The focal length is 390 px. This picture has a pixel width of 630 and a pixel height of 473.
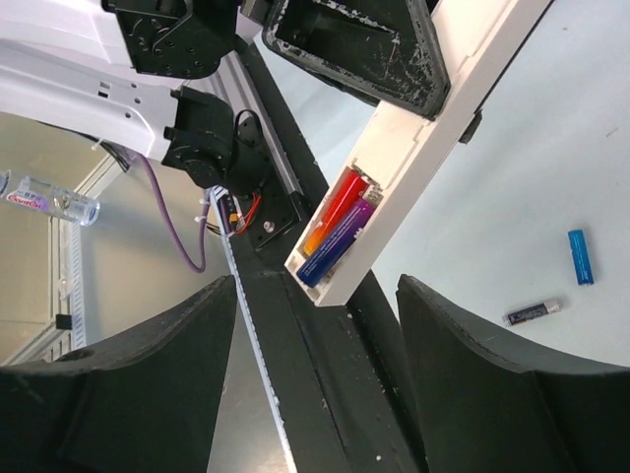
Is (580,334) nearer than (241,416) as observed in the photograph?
Yes

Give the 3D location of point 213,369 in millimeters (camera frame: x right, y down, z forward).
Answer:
(-32, 39, 116)

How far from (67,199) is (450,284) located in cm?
69.6

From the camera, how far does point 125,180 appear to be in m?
0.733

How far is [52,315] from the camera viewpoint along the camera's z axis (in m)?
0.741

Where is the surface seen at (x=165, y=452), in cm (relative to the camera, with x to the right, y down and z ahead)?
(-3.3, 4.6, 8.2)

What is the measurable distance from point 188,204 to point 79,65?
27.0 cm

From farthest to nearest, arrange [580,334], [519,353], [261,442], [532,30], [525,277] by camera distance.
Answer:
[261,442] > [525,277] > [580,334] > [532,30] > [519,353]

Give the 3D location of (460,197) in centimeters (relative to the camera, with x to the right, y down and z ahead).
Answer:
(13.4, -3.9, 36.6)

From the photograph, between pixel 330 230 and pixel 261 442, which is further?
pixel 261 442

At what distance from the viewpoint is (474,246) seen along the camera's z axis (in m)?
0.347

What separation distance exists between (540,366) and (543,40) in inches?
15.98

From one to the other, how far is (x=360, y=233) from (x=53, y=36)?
260 millimetres

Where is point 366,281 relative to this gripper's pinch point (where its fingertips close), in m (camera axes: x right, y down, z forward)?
(0.051, 0.027, 0.254)

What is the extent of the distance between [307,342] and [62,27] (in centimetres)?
33.8

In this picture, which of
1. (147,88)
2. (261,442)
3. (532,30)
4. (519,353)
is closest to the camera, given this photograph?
(519,353)

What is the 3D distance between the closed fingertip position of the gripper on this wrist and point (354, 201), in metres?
0.038

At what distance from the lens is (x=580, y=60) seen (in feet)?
1.113

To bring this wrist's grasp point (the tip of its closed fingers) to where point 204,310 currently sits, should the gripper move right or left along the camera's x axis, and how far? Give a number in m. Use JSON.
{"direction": "left", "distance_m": 0.031}

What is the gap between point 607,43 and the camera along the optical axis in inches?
13.03

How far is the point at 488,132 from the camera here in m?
0.368

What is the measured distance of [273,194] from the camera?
1.599ft

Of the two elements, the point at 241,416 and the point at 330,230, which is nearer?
the point at 330,230

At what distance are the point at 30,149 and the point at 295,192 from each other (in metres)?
0.621

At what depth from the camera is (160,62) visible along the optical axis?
26.7 centimetres

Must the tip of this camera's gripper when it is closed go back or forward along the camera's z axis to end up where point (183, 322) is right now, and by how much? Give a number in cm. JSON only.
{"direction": "back", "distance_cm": 5.4}

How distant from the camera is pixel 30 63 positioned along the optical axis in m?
0.324
